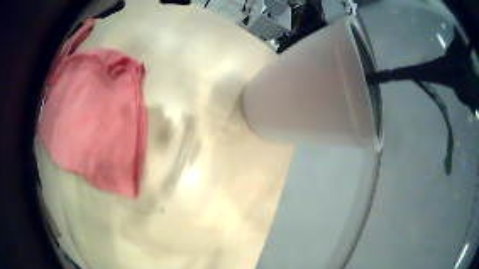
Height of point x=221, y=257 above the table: 0 mm
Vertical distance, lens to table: 232 mm
